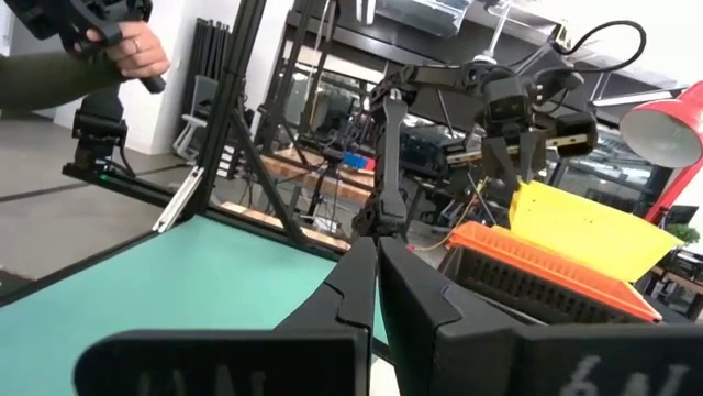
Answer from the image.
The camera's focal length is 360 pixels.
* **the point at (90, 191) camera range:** 2739 millimeters
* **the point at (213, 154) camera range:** 700 millimeters
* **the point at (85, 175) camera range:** 711 millimeters
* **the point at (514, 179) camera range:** 431 millimeters
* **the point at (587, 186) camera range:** 4483 millimeters
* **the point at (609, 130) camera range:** 4372 millimeters
